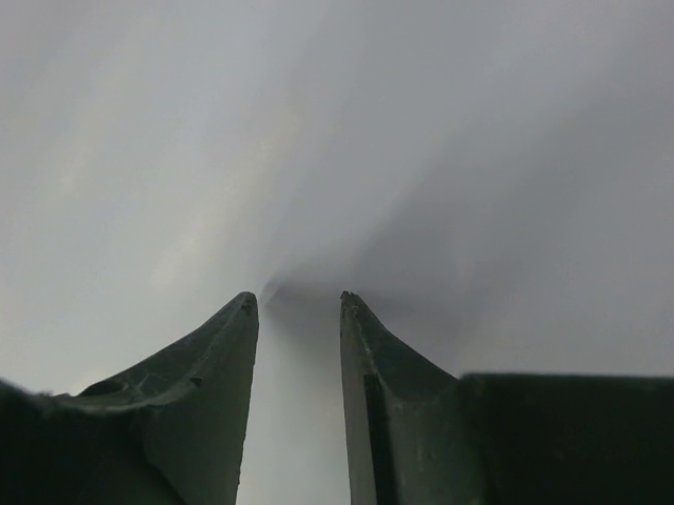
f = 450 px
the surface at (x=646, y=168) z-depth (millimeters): 136
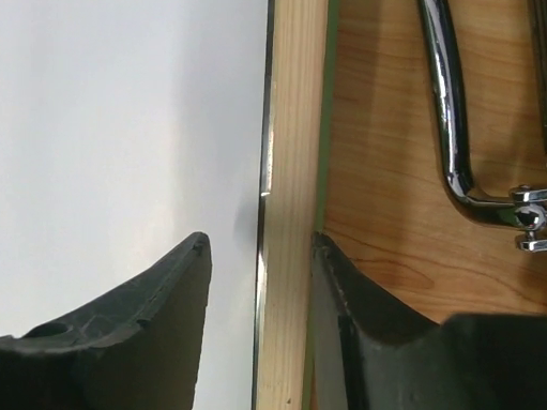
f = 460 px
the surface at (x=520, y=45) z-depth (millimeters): 155
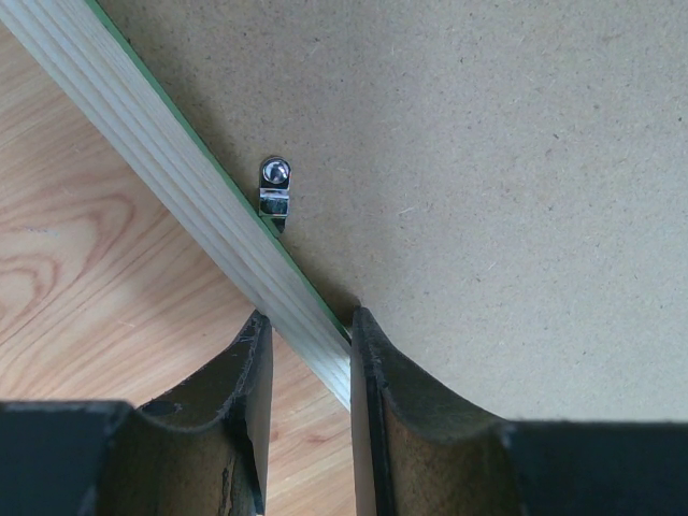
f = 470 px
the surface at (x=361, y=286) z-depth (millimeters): 150
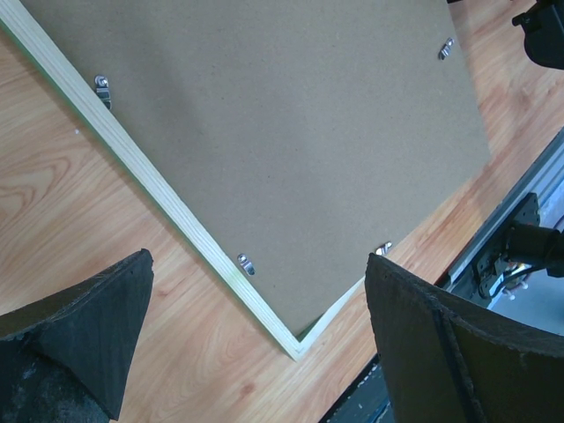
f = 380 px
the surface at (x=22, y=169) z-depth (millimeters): 238
